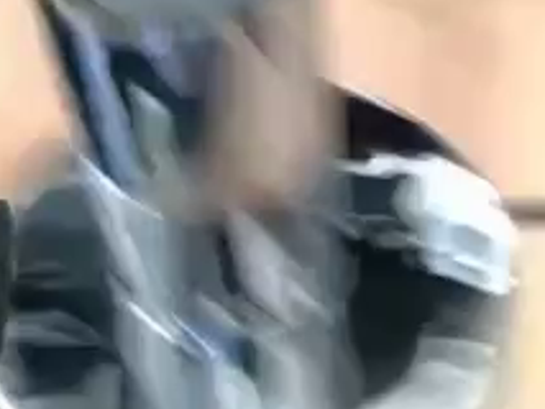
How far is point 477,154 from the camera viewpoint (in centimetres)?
40.3

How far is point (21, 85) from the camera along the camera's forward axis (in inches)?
18.24

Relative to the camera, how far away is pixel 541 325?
35.4cm

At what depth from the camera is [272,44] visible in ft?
0.335

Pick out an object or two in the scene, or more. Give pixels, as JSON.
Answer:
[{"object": "blurred round silver socket", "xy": [223, 338]}]

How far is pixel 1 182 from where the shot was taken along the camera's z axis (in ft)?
1.400

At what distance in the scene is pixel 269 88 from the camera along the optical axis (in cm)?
10.5

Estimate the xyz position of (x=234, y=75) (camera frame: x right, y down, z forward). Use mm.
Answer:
(-5, -16, 103)

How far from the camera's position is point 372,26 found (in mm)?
456

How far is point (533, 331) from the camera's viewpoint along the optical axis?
1.157 feet

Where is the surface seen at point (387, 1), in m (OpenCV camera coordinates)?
(0.065, -0.116, 0.466)
